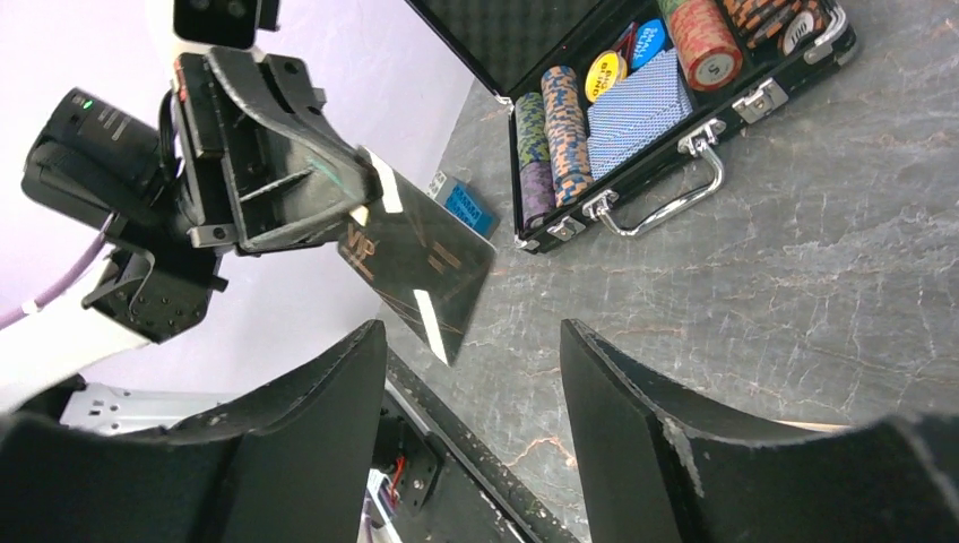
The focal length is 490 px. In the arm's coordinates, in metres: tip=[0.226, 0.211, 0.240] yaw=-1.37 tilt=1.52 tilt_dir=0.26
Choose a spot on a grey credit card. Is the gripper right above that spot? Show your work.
Grey credit card: at (411, 249)
Where the gripper would land: (806, 449)
Offset right in the picture ~ -0.026 m
Offset up in the picture ~ 0.043 m
Picture right, in the arm's axes = (cos(yaw), sin(yaw)) = (cos(-1.37), sin(-1.37)) = (0.199, -0.980)
Picture up, in the arm's axes = (-sin(yaw), cos(yaw)) = (0.980, 0.199)
Move = offset right * picture right + offset up * picture up = -0.026 * (0.199, -0.980) + 0.043 * (0.980, 0.199) = (0.037, 0.034) m
Target = tip + move = (0.226, 0.211) + (0.037, 0.034) = (0.263, 0.245) m
Distance to move = sqrt(0.037**2 + 0.034**2) = 0.050 m
Lined up (within 0.02 m)? 0.050 >= 0.02, so no
